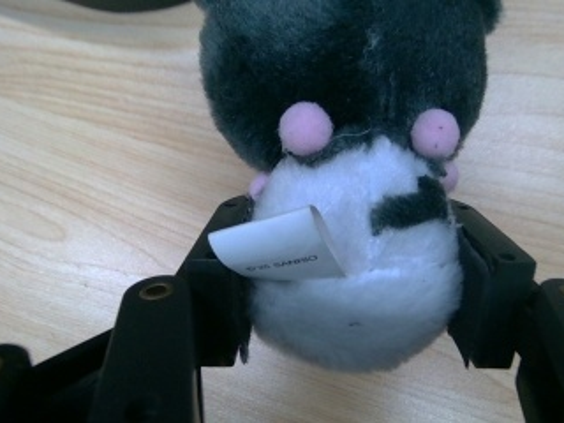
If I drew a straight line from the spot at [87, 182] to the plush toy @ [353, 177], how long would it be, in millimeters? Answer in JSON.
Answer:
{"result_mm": 137}
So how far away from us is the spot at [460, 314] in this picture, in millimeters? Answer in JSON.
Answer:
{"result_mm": 78}
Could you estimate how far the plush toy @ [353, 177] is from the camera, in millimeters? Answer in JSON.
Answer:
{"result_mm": 64}
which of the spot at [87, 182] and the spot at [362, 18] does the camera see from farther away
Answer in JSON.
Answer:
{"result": "spot at [87, 182]"}
